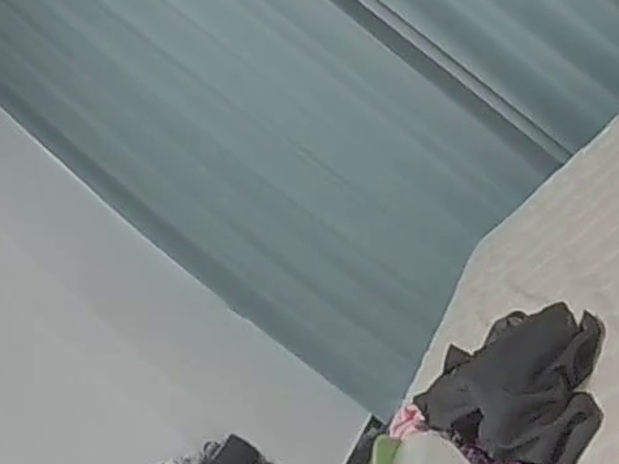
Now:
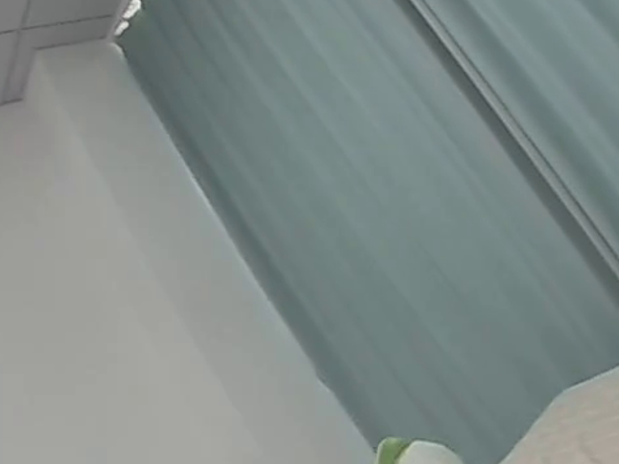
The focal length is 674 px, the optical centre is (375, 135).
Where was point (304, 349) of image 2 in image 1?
[209, 287]
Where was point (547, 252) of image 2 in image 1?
[421, 107]
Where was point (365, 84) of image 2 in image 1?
out of view
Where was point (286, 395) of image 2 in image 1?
[204, 338]
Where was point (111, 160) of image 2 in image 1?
out of view
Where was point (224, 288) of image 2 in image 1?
[108, 250]
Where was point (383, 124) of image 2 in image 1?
[217, 25]
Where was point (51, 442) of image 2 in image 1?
out of view
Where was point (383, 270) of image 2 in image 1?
[262, 179]
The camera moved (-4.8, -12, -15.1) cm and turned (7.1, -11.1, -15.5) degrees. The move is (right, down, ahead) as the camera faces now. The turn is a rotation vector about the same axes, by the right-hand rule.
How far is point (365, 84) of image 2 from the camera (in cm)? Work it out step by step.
In image 1: out of view, so can't triangulate
Depth ≈ 245.4 cm
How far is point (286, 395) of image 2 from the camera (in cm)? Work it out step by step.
In image 1: (204, 338)
Lens distortion: too large to triangulate
Depth ≈ 286.6 cm
